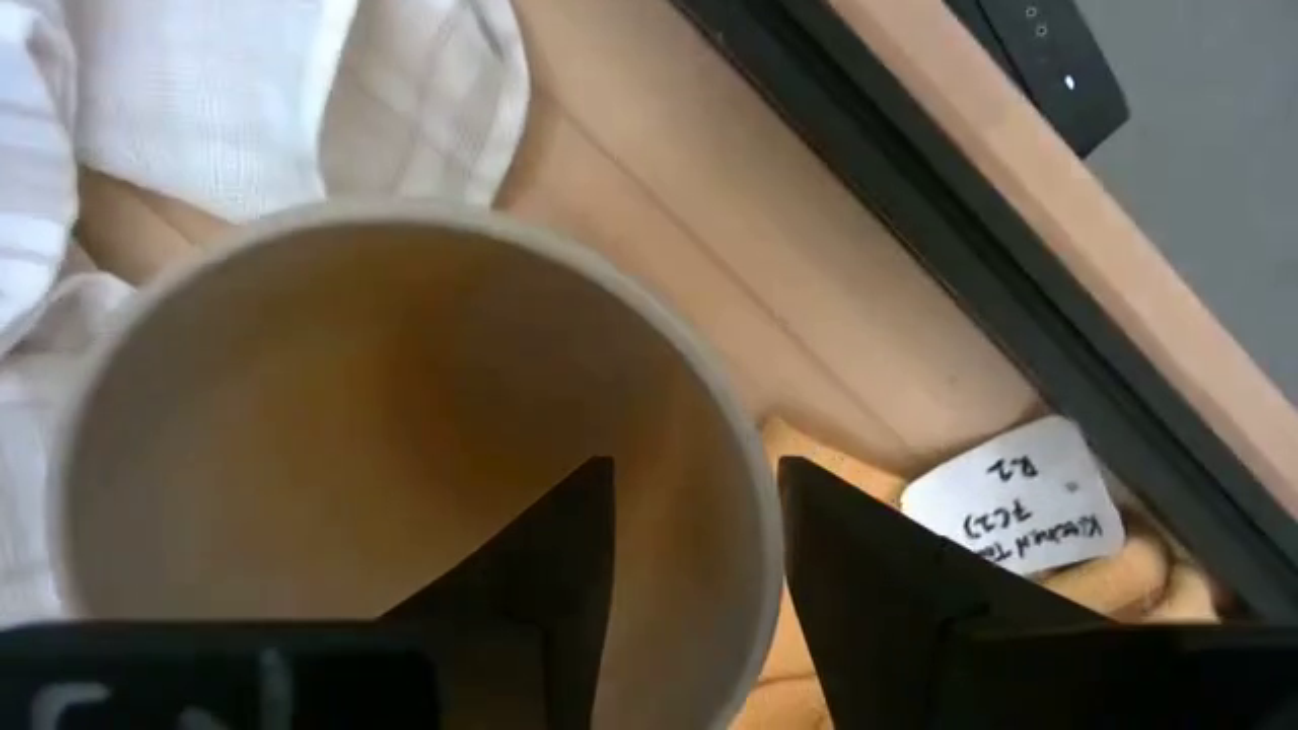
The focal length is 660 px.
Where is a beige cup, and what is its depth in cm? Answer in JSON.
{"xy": [406, 467], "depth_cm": 14.7}
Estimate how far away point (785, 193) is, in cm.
16.7
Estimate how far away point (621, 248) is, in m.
0.173
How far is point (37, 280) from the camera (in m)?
0.163
